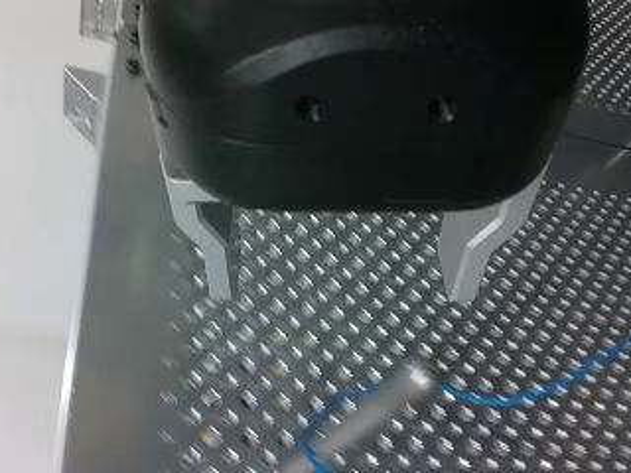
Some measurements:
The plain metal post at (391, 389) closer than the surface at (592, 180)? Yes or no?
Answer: Yes
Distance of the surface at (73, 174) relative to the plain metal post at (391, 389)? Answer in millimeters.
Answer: ~250 mm
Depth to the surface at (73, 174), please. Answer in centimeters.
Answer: ~39.8 cm
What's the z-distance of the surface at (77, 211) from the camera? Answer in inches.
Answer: ~14.9 in
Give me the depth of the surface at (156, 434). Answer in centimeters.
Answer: ~30.2 cm
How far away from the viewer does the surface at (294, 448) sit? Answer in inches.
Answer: ~12.8 in
